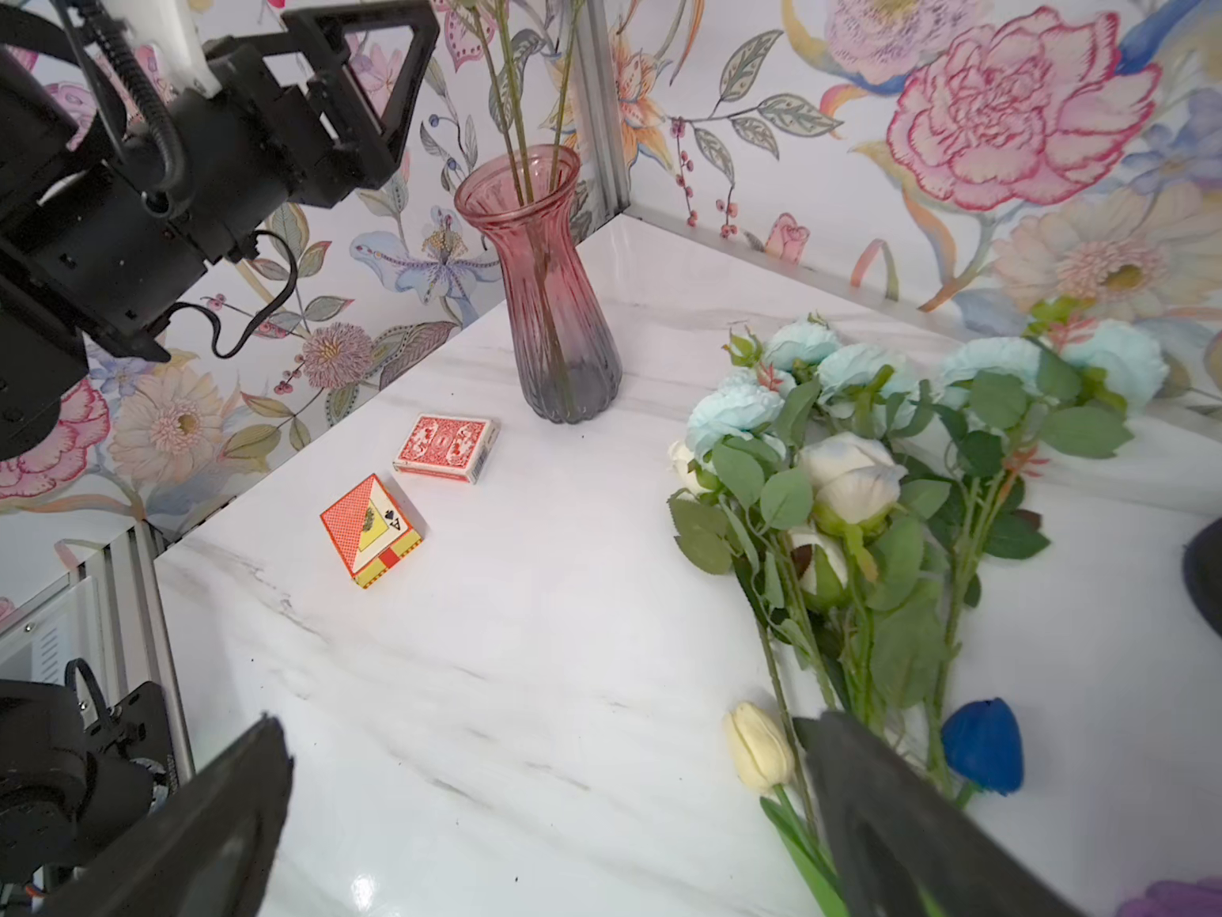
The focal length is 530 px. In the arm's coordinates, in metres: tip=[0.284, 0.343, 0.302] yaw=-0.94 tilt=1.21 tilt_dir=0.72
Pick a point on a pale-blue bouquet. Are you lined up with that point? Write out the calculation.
Pale-blue bouquet: pixel (849, 477)
Spot straight below the gripper: (671, 905)
Gap right in the picture: about 0.149 m
Gap up in the picture: about 0.194 m
Picture right, in the arm's axes = (cos(yaw), sin(yaw)) = (cos(-0.94), sin(-0.94)) = (0.590, -0.808)
Picture up, in the arm's axes = (-sin(yaw), cos(yaw)) = (0.808, 0.590)
Move = gap right * picture right + gap up * picture up = 0.149 * (0.590, -0.808) + 0.194 * (0.808, 0.590) = (0.245, -0.006) m
Target = tip + move = (0.284, 0.343) + (0.245, -0.006) = (0.529, 0.337) m
Length of the move = sqrt(0.245^2 + (-0.006)^2) = 0.245 m
Lined up (within 0.02 m)? 0.245 >= 0.02, so no
